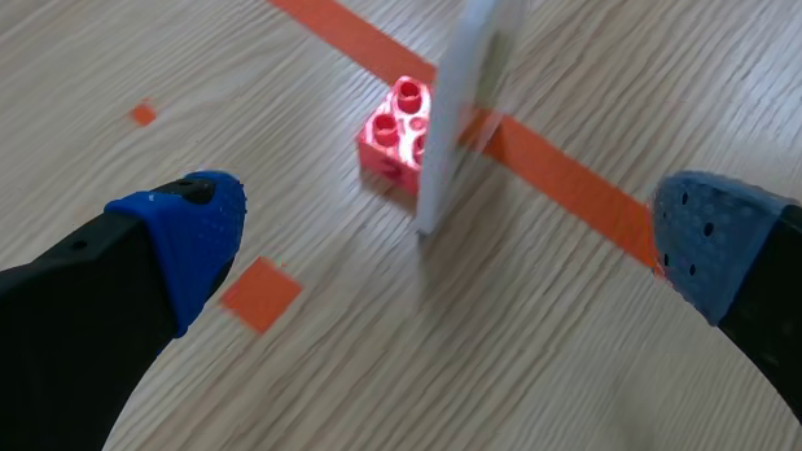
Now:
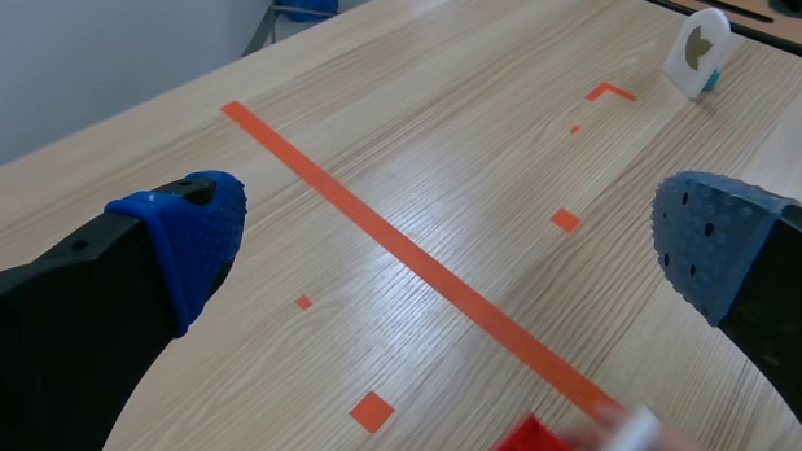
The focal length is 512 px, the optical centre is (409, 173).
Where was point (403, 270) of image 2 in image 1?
[321, 49]
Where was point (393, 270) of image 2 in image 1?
[302, 50]
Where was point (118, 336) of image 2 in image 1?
on the gripper
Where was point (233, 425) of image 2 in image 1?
hidden
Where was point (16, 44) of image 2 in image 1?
out of view
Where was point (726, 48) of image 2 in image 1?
out of view
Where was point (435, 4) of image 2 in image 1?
out of view
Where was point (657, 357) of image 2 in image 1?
[770, 165]
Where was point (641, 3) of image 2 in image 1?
out of view
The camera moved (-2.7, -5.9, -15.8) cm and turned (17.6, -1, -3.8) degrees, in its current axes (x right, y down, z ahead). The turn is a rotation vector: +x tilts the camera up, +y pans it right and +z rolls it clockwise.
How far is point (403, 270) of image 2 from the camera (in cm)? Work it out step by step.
In image 1: (321, 49)
Lens distortion: small
Corrected for the turn = (321, 49) rotated by (-17.6, 1, 3.8) degrees = (336, 204)
Parallax in x = 336 - 403 = -67 px
Pixels from centre = 336 - 409 = -73 px
Depth = (focal length * move right - pixels from centre * move ahead) / parallax = (512 * (-2.7) - (-73) * (-15.8)) / (-67) = (-1382.4 - 1153.4) / (-67) = -2535.8 / (-67) = 37.8 cm
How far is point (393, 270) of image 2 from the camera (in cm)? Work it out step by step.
In image 1: (302, 50)
Lens distortion: small
Corrected for the turn = (302, 50) rotated by (-17.6, 1, 3.8) degrees = (317, 203)
Parallax in x = 317 - 393 = -76 px
Pixels from centre = 317 - 409 = -92 px
Depth = (focal length * move right - pixels from centre * move ahead) / parallax = (512 * (-2.7) - (-92) * (-15.8)) / (-76) = (-1382.4 - 1453.6) / (-76) = -2836 / (-76) = 37.3 cm
